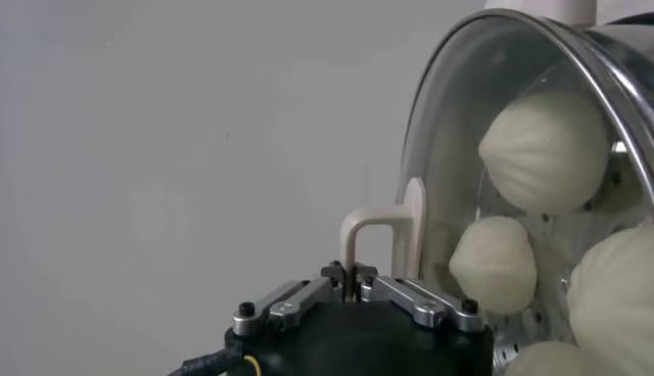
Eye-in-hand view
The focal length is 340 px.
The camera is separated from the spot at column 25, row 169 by 21.3 inches.
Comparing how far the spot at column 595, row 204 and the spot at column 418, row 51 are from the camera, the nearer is the spot at column 595, row 204.
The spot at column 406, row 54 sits 20.0 inches from the camera.
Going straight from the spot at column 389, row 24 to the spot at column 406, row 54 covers 2.0 inches.
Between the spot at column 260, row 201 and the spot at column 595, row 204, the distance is 17.0 inches.
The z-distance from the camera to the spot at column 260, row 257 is 21.4 inches.
